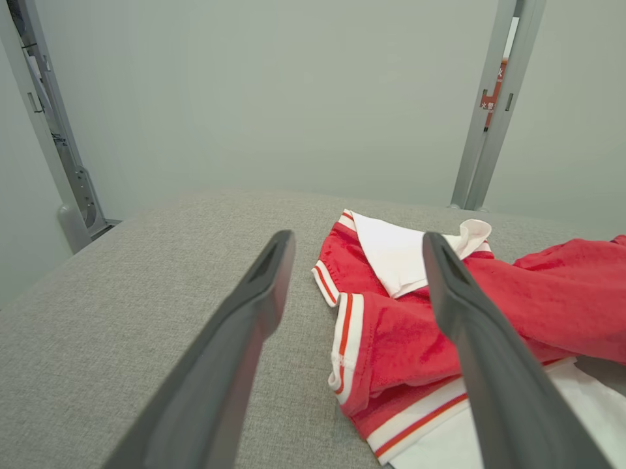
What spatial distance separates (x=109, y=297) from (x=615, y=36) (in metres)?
0.862

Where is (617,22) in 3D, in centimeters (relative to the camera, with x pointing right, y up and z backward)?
(54.5, 38.3, -48.1)

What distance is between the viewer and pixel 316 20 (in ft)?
1.943

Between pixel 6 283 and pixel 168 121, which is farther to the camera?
pixel 168 121

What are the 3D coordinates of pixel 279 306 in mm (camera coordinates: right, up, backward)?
(-9, -20, -89)

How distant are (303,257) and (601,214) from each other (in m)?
0.762

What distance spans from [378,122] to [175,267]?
518mm

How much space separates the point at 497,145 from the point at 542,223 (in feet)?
1.002

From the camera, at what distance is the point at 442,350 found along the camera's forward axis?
18.9 centimetres

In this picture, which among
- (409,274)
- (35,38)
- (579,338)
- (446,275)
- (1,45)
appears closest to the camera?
(446,275)

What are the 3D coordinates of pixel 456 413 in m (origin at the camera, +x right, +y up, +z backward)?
(0.090, -0.113, -0.192)

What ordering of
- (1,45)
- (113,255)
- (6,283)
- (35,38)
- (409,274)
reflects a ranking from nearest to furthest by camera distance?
(409,274)
(113,255)
(1,45)
(6,283)
(35,38)

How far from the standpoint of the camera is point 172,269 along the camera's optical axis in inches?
12.62

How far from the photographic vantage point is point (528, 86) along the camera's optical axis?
0.569 metres

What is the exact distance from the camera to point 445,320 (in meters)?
0.080

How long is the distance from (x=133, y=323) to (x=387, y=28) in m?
0.623

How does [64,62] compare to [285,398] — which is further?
[64,62]

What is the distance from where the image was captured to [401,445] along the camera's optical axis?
0.180 m

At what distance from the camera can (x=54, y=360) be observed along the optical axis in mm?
239

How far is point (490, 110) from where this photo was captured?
1.998 feet

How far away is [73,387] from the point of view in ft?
0.721

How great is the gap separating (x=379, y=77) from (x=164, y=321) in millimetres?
583

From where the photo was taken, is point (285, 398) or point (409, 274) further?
point (409, 274)
